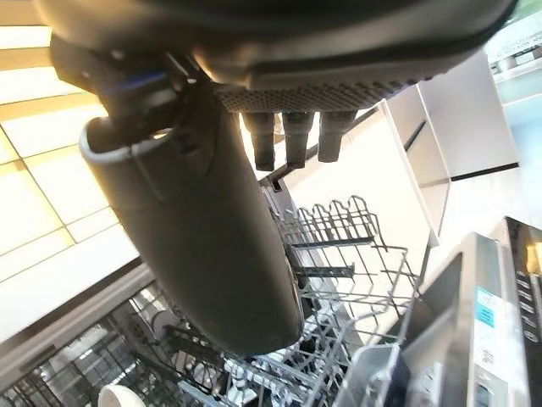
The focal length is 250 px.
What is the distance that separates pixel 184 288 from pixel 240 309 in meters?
0.02

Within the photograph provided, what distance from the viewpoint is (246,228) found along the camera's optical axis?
7.0 centimetres

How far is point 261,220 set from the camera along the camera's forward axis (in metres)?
0.07

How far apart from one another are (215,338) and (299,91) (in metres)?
0.08

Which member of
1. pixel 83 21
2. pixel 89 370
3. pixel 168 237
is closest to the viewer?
pixel 83 21

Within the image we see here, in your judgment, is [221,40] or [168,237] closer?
[221,40]

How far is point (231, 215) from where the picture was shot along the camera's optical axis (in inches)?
2.60

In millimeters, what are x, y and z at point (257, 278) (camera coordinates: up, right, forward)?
(-21, -4, 77)

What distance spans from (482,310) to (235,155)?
37.9cm

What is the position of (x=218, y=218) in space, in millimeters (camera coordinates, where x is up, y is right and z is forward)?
(-2, -13, 64)

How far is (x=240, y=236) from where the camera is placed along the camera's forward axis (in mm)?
70

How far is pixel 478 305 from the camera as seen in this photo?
311 millimetres

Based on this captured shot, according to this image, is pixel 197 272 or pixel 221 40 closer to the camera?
pixel 221 40

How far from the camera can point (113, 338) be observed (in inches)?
12.56

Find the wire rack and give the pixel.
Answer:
(340, 245)

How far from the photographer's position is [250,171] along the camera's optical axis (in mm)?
70

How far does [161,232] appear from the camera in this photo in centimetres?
6.3

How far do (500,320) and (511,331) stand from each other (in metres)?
0.02
